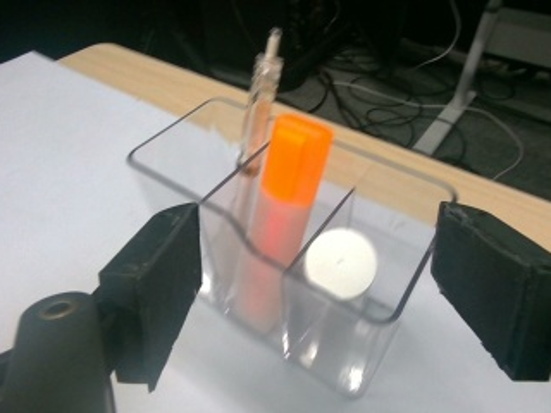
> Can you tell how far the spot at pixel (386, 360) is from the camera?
The spot at pixel (386, 360) sits about 20.0 centimetres away.
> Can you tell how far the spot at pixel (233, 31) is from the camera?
The spot at pixel (233, 31) sits about 141.9 centimetres away.
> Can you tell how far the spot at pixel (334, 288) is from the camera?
The spot at pixel (334, 288) sits about 13.7 centimetres away.
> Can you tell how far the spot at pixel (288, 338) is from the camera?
The spot at pixel (288, 338) sits about 17.7 centimetres away.
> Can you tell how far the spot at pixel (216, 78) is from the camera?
The spot at pixel (216, 78) sits about 152.4 centimetres away.
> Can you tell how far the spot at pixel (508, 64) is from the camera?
The spot at pixel (508, 64) sits about 161.8 centimetres away.
